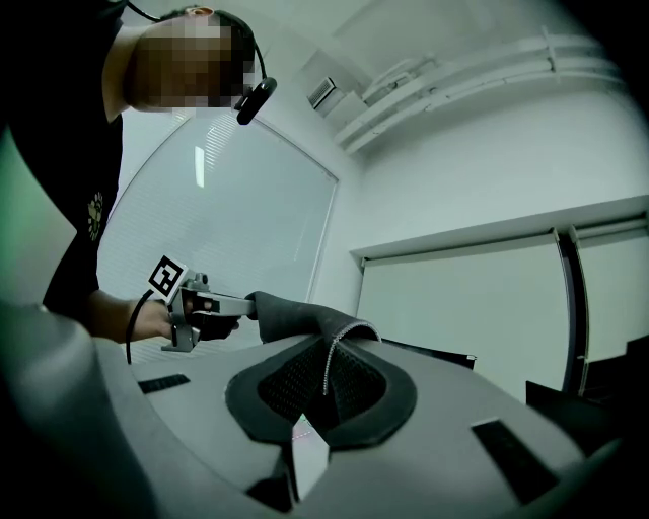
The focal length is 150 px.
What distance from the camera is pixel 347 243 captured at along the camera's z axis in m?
1.251

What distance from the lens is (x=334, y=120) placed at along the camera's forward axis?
1.299 metres

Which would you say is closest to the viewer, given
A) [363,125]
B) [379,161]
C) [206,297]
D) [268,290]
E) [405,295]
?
[206,297]

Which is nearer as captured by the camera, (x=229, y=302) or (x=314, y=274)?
(x=229, y=302)

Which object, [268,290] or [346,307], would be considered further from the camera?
[346,307]

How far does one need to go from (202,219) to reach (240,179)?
1.058 feet

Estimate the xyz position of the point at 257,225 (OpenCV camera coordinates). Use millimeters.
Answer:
(-392, -183, 819)

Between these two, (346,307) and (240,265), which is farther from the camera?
(346,307)

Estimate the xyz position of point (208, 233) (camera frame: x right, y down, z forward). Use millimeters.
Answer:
(-585, -120, 649)

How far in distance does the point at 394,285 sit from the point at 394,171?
3.220ft

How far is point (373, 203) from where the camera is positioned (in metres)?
1.252

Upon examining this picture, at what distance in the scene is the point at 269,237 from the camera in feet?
2.823

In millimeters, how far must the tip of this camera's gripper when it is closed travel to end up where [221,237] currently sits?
799

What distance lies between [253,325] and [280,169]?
0.999 meters

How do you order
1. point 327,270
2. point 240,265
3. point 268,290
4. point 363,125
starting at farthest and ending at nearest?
point 363,125
point 327,270
point 268,290
point 240,265

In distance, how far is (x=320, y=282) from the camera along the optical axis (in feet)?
3.406

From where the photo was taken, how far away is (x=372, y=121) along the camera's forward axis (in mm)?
1146

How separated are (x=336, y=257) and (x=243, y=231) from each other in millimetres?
665

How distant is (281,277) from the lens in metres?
0.881

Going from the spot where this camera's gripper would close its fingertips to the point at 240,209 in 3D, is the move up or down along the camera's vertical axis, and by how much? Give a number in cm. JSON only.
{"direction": "up", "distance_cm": 32.2}

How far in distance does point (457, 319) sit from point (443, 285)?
20.8 cm

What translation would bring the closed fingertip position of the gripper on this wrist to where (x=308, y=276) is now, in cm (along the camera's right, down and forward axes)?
(-10.6, 7.1, 89.9)

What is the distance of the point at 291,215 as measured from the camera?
38.32 inches

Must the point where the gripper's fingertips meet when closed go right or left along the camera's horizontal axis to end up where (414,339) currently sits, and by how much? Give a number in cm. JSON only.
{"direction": "right", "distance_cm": 51.7}

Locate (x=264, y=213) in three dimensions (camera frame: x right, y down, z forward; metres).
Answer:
(-0.366, -0.263, 0.854)

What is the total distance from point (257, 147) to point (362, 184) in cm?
106.4

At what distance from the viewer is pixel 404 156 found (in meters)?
1.163
